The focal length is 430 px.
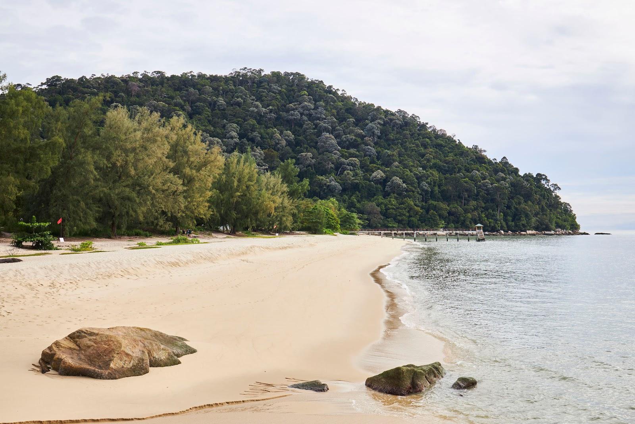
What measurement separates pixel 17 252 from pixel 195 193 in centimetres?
2529

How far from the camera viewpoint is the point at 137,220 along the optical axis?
41219 mm

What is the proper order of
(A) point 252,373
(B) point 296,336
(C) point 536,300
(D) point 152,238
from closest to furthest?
(A) point 252,373
(B) point 296,336
(C) point 536,300
(D) point 152,238

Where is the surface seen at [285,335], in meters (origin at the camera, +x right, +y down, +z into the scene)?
(-0.78, 3.00, 10.39)

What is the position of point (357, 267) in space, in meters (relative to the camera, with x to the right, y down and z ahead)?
(2.88, 3.98, 30.61)

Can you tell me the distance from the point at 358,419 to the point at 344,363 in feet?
9.93

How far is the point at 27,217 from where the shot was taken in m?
32.7

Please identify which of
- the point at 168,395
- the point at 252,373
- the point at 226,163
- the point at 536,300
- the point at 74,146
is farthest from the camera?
the point at 226,163

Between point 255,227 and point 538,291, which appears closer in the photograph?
point 538,291

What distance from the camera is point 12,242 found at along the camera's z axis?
24.5 m

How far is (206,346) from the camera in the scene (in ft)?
28.0

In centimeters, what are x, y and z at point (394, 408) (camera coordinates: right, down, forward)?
(117, 297, 647)

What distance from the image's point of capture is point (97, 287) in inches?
557

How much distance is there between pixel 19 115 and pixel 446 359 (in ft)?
109

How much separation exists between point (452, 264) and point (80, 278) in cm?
3020

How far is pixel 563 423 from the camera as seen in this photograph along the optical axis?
6.58 m

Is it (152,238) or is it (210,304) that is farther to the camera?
(152,238)

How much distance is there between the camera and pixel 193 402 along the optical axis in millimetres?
5824

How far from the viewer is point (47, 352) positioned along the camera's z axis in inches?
253

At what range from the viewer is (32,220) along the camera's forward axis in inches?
1069

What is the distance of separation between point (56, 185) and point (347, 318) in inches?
1136

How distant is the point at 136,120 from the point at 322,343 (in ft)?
130

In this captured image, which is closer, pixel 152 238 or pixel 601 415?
pixel 601 415
